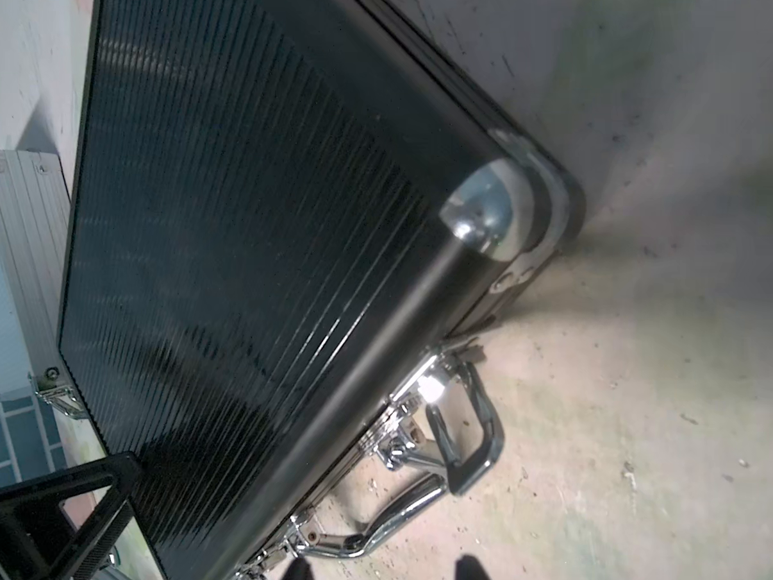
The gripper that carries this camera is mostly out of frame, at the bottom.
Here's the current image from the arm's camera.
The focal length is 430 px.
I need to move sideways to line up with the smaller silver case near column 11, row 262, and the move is 316mm to the left.
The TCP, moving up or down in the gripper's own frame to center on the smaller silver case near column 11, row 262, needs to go 38mm down.
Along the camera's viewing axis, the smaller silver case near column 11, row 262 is 375mm out.
